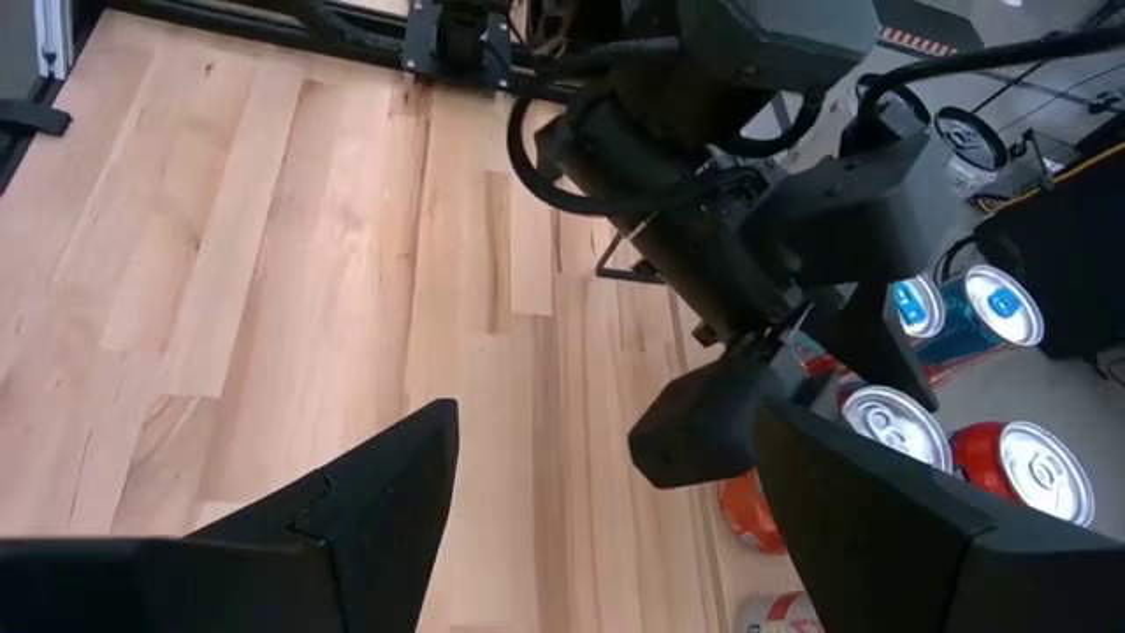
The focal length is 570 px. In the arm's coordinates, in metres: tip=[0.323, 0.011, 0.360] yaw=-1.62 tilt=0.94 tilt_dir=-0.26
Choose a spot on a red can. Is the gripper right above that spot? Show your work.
Red can: at (1013, 459)
Where the gripper would land: (429, 601)
Error right in the picture: about 0.260 m
Error up in the picture: about 0.049 m
Picture right, in the arm's axes = (cos(yaw), sin(yaw)) = (cos(-1.62), sin(-1.62)) = (-0.049, -0.999)
Picture up, in the arm's axes = (-sin(yaw), cos(yaw)) = (0.999, -0.049)
Move = error right * picture right + error up * picture up = 0.260 * (-0.049, -0.999) + 0.049 * (0.999, -0.049) = (0.036, -0.262) m
New position = tip + move = (0.323, 0.011) + (0.036, -0.262) = (0.359, -0.251) m
Distance to move = sqrt(0.036^2 + (-0.262)^2) = 0.264 m
Lined up (within 0.02 m)? 0.264 >= 0.02, so no
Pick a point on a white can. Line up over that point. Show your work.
White can: at (786, 605)
Where the gripper would land: (429, 601)
Error right in the picture: about 0.168 m
Error up in the picture: about -0.014 m
Picture right, in the arm's axes = (cos(yaw), sin(yaw)) = (cos(-1.62), sin(-1.62)) = (-0.049, -0.999)
Picture up, in the arm's axes = (-sin(yaw), cos(yaw)) = (0.999, -0.049)
Move = error right * picture right + error up * picture up = 0.168 * (-0.049, -0.999) + (-0.014) * (0.999, -0.049) = (-0.022, -0.167) m
New position = tip + move = (0.323, 0.011) + (-0.022, -0.167) = (0.301, -0.156) m
Distance to move = sqrt((-0.022)^2 + (-0.167)^2) = 0.168 m
Already lined up (within 0.02 m)? 0.168 >= 0.02, so no
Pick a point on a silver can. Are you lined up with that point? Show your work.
Silver can: at (888, 419)
Where the gripper would land: (429, 601)
Error right in the picture: about 0.183 m
Error up in the picture: about 0.060 m
Picture right, in the arm's axes = (cos(yaw), sin(yaw)) = (cos(-1.62), sin(-1.62)) = (-0.049, -0.999)
Picture up, in the arm's axes = (-sin(yaw), cos(yaw)) = (0.999, -0.049)
Move = error right * picture right + error up * picture up = 0.183 * (-0.049, -0.999) + 0.060 * (0.999, -0.049) = (0.051, -0.186) m
New position = tip + move = (0.323, 0.011) + (0.051, -0.186) = (0.374, -0.175) m
Distance to move = sqrt(0.051^2 + (-0.186)^2) = 0.193 m
Lined up (within 0.02 m)? 0.193 >= 0.02, so no
